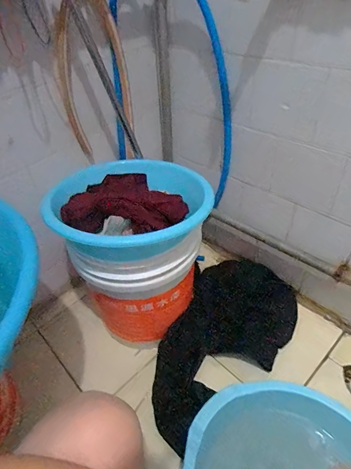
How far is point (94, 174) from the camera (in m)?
0.626
